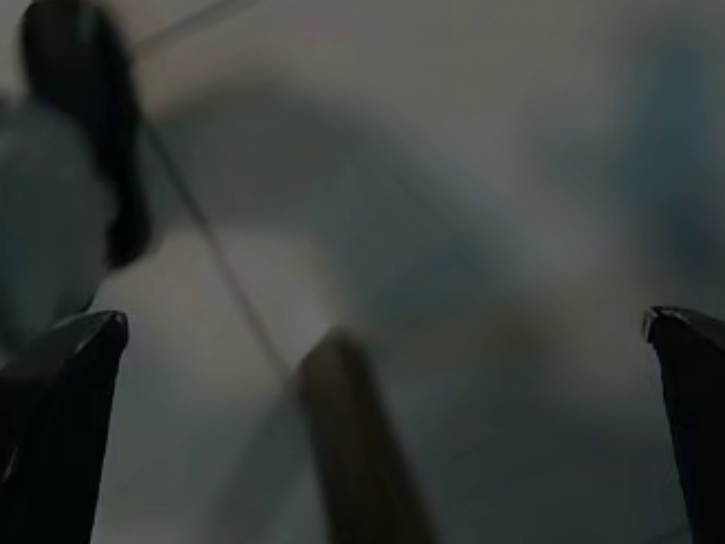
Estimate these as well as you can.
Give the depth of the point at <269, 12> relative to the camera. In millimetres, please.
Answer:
Around 562 mm.
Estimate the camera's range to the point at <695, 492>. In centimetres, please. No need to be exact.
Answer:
Roughly 10 cm.
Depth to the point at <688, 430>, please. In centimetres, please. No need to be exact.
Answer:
The camera is 11 cm from the point at <688, 430>.
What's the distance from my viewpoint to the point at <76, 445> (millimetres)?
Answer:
Depth: 92 mm.
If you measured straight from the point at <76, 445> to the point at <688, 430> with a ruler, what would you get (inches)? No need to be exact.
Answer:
Somewhere around 3 in.
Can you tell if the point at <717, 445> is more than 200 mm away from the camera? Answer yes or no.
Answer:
No.
